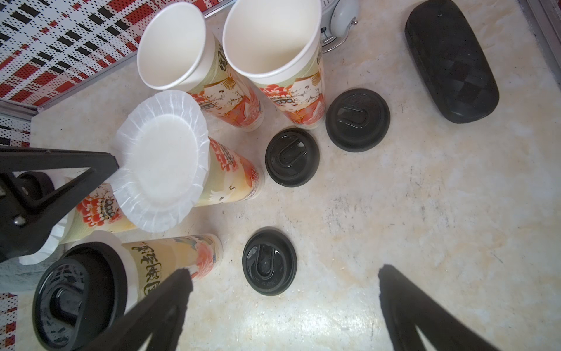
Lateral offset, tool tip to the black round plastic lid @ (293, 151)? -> It comes to 1.5cm right.
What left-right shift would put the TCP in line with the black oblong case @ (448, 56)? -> 20.2cm right.
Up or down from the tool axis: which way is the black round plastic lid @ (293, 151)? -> The gripper should go down.
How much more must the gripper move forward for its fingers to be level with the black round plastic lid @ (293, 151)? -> Roughly 22.7cm.
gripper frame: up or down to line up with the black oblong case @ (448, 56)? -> You'd move up.
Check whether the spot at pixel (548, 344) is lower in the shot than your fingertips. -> Yes.
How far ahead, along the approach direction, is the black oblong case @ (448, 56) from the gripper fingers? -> Still 21.3cm.
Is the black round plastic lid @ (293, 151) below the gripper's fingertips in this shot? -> No.
